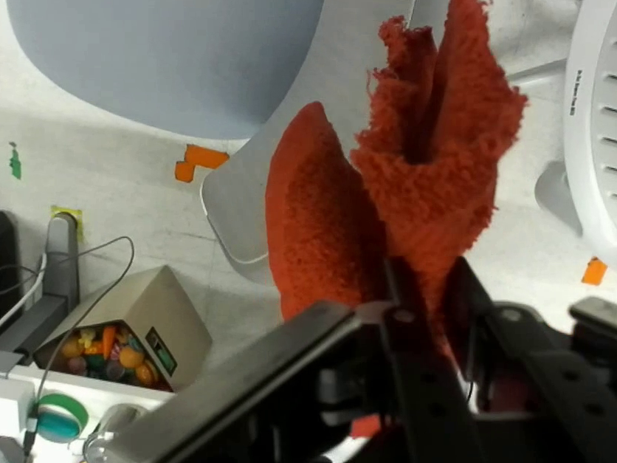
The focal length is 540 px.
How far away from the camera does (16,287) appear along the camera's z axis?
1473 mm

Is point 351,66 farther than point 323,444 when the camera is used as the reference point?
Yes

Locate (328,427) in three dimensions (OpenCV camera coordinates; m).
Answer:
(0.005, 0.044, 0.121)

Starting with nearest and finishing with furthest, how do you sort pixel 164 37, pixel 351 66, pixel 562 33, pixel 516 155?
pixel 351 66 < pixel 164 37 < pixel 562 33 < pixel 516 155

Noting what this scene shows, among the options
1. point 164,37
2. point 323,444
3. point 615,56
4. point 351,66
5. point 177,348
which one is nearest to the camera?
point 323,444

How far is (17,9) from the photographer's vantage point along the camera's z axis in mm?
838

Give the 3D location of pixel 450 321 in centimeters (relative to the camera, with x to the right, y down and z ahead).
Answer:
(4.1, 2.6, 15.5)

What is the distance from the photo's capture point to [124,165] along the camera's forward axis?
1415 millimetres

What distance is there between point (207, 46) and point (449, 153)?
2.451 ft

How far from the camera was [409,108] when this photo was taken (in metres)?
0.166

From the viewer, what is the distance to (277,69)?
0.832 meters

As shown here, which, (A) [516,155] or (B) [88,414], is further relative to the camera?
(A) [516,155]

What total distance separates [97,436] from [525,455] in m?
0.887

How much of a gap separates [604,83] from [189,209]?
41.64 inches

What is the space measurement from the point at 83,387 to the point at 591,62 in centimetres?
85.5

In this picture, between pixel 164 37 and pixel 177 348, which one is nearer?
pixel 164 37

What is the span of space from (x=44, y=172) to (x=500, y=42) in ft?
3.849

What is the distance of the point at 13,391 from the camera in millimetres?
855

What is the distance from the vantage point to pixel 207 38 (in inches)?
32.25

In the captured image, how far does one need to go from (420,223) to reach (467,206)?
0.014m

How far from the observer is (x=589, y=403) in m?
0.087

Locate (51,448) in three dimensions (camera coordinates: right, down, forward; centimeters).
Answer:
(-41.9, 35.5, 90.4)

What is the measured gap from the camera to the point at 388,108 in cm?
16.4
